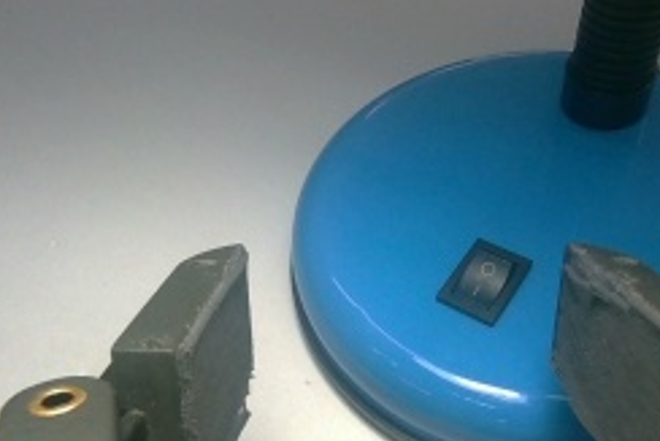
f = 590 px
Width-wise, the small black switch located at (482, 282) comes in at 0.6 inches.
